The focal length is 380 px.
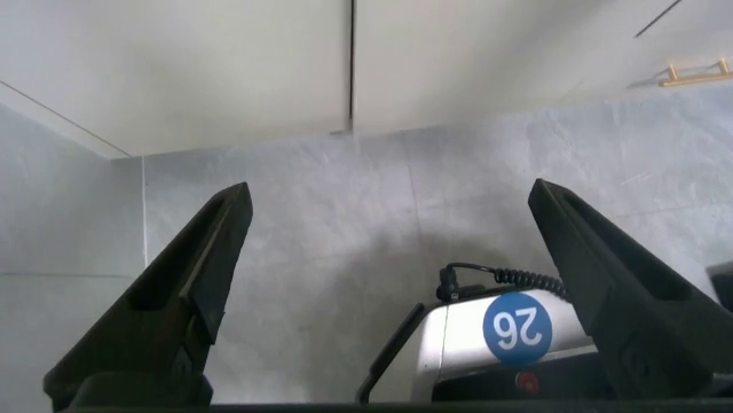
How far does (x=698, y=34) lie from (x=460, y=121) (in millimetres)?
385

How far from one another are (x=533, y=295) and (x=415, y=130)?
427mm

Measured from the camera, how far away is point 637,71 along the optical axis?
0.675m

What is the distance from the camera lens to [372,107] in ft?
2.068

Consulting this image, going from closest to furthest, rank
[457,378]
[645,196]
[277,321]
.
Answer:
[457,378], [277,321], [645,196]

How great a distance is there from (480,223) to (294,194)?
1.260 feet

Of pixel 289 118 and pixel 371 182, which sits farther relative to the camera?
pixel 371 182

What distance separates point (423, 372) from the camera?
485mm

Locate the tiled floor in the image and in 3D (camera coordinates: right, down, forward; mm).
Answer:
(343, 230), at (-43, 39, 753)

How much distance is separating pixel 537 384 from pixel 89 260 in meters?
0.671

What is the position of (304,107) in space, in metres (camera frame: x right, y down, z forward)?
(-0.095, -0.161, 0.588)

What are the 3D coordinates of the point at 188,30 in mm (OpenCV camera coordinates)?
(-179, -183, 380)

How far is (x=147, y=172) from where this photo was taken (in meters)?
0.747

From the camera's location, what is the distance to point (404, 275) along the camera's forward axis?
74.1 cm

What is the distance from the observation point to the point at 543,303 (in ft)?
1.674

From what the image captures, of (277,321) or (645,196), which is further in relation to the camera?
(645,196)

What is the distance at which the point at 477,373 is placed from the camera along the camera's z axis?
0.491 meters

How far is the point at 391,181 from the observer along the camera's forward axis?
77.8 cm
